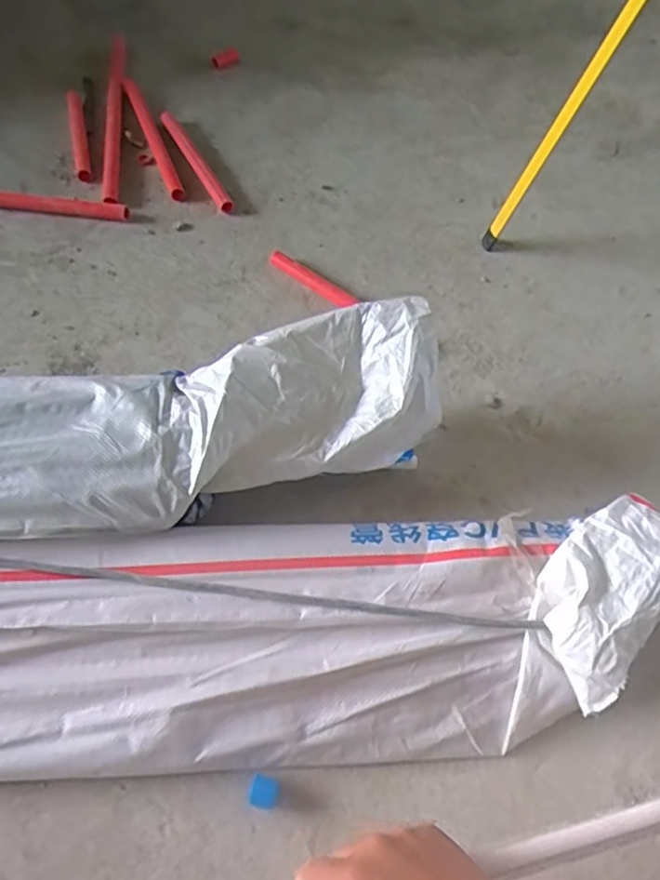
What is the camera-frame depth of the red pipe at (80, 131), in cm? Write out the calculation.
Edges: (73, 90), (84, 182)
True size parallel to the image plane: about 13.5 cm
Size in the image = sqrt((84 - 73)^2 + (182 - 90)^2) = 93 px
Focal length: about 630 px
Distance = focal length * true size / size in the image = 630 * 13.5 / 93 = 91.5 cm
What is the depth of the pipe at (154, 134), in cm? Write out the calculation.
Edges: (126, 77), (180, 201)
True size parallel to the image plane: about 20.0 cm
Size in the image = sqrt((180 - 126)^2 + (201 - 77)^2) = 135 px
Distance = focal length * true size / size in the image = 630 * 20.0 / 135 = 93.3 cm
